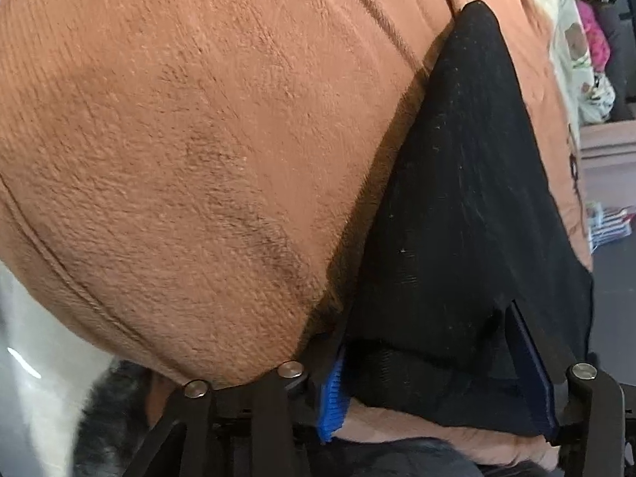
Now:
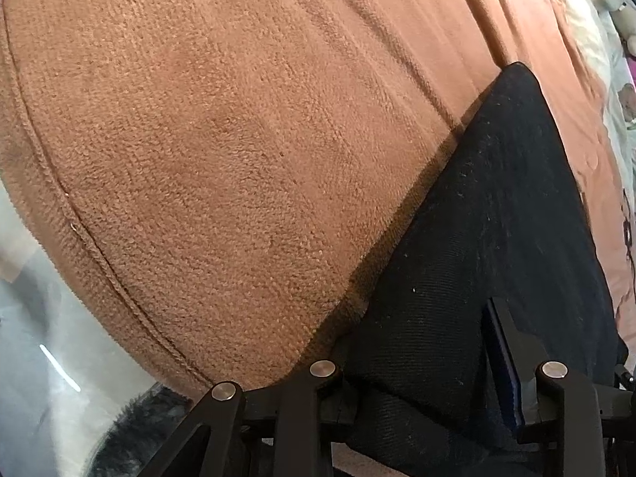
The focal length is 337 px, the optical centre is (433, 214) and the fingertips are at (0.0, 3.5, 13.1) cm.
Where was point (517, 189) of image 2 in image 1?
[485, 134]
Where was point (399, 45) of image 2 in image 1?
out of view
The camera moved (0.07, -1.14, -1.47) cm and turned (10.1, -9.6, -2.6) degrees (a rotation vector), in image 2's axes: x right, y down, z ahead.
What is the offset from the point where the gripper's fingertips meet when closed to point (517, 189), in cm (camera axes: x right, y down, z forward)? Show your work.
Match in image 1: (485, 134)
Lens distortion: too large to triangulate
Estimated depth ~ 19.3 cm
Right of the camera = (x - centre x) * depth / focal length = (517 - 433) * 19.3 / 337 = 4.8 cm
Down from the camera = (y - centre y) * depth / focal length = (189 - 214) * 19.3 / 337 = -1.4 cm
Offset = (right, down, depth) - fingertips = (4.8, -1.4, 19.3) - (0.0, 3.5, 13.1) = (4.8, -4.9, 6.2) cm
Between the fingers? no
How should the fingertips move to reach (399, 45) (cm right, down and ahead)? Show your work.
Match in image 1: out of view, so can't triangulate
Estimated depth ~ 15.5 cm
Right of the camera ~ -1.7 cm
Down from the camera ~ -8.6 cm
Offset = (right, down, depth) - fingertips = (-1.7, -8.6, 15.5) - (0.0, 3.5, 13.1) = (-1.7, -12.1, 2.4) cm
Between the fingers? no
